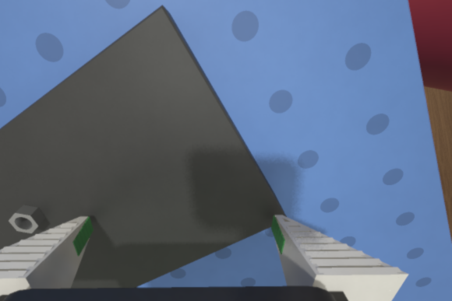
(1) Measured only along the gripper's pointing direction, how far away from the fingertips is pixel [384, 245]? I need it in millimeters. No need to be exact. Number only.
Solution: 32
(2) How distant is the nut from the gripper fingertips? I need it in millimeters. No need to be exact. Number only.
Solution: 86
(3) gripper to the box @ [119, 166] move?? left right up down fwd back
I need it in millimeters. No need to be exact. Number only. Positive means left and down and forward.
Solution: +30, -34, +4
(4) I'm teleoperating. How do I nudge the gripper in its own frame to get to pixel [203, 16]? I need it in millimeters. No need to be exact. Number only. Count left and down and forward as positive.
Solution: -12, -101, +33
